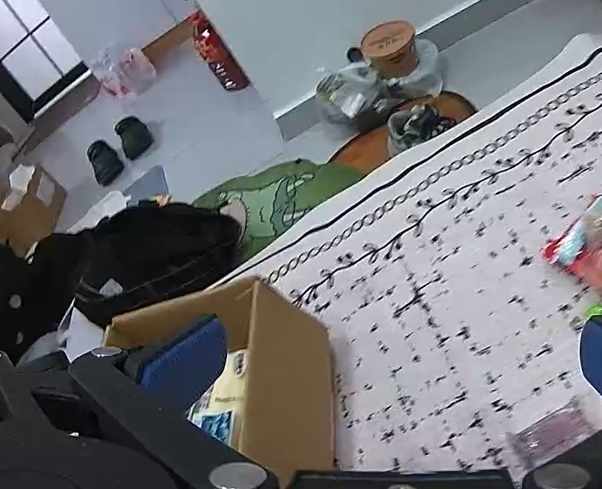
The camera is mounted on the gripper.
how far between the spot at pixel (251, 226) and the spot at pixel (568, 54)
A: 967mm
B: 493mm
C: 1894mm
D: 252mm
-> A
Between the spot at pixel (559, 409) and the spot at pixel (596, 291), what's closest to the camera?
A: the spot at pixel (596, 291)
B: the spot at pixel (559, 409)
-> B
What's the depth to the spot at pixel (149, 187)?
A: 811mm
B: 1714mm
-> B
